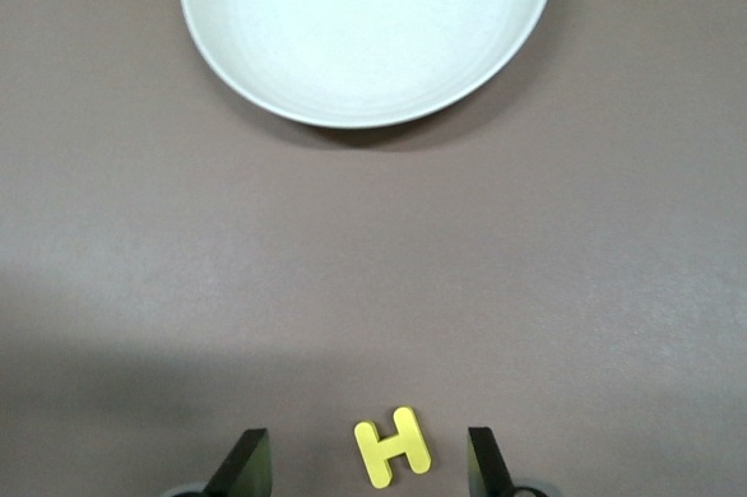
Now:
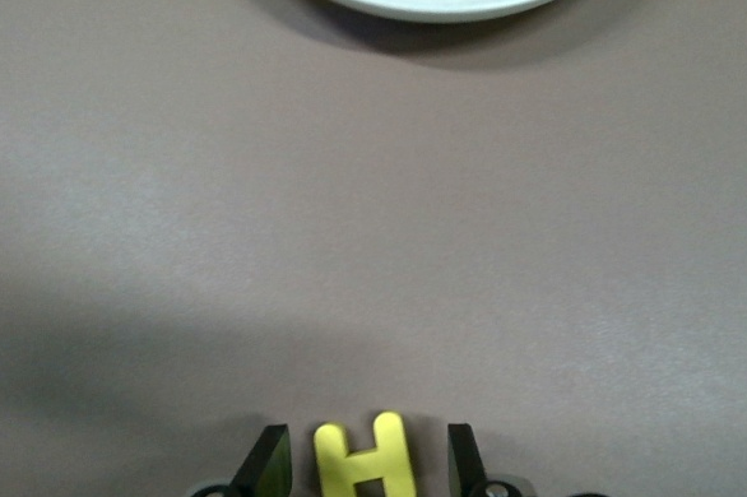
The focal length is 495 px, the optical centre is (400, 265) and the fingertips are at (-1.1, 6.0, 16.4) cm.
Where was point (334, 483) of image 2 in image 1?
[373, 461]
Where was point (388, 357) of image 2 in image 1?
[393, 368]
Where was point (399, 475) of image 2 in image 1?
[416, 450]
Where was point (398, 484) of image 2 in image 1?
[416, 456]
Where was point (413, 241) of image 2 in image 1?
[400, 281]
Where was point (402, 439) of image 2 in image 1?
[415, 424]
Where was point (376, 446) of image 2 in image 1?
[397, 432]
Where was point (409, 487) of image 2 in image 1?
[425, 456]
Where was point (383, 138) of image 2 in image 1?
[363, 210]
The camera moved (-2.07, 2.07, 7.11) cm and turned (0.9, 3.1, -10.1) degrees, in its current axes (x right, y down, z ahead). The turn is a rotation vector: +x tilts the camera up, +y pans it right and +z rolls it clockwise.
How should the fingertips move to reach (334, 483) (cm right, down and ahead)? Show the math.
Same point in image 1: (373, 461)
Lens distortion: small
With the camera's turn undone = (373, 461) rotated by (-0.9, -3.1, 10.1) degrees = (311, 461)
Shift in x = 311 - 334 = -23 px
Pixels from centre = 311 - 400 = -89 px
Depth = (focal length · move right - pixels from centre · move ahead) / shift = (495 · (-2.07) - (-89) · 7.11) / (-23) = (-1024.65 - (-632.79)) / (-23) = -391.86 / (-23) = 17.0 cm
Right of the camera = (x - centre x) · depth / focal length = (334 - 400) · 17.0 / 495 = -2.3 cm
Down from the camera = (y - centre y) · depth / focal length = (483 - 265) · 17.0 / 495 = 7.5 cm
Offset = (right, down, depth) - fingertips = (-2.3, 7.5, 17.0) - (-1.1, 6.0, 16.4) = (-1.2, 1.5, 0.6) cm
If I closed now, would that point be between the fingertips? maybe
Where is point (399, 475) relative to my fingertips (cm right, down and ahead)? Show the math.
Same point in image 1: (416, 450)
Lens distortion: small
With the camera's turn undone = (416, 450) rotated by (-0.9, -3.1, 10.1) degrees = (356, 457)
Shift in x = 356 - 399 = -43 px
Pixels from centre = 356 - 400 = -44 px
Depth = (focal length · move right - pixels from centre · move ahead) / shift = (495 · (-2.07) - (-44) · 7.11) / (-43) = (-1024.65 - (-312.84)) / (-43) = -711.81 / (-43) = 16.6 cm
Right of the camera = (x - centre x) · depth / focal length = (399 - 400) · 16.6 / 495 = 0.0 cm
Down from the camera = (y - centre y) · depth / focal length = (475 - 265) · 16.6 / 495 = 7.0 cm
Offset = (right, down, depth) - fingertips = (0.0, 7.0, 16.6) - (-1.1, 6.0, 16.4) = (1.1, 1.0, 0.2) cm
If I closed now, would that point be between the fingertips? maybe
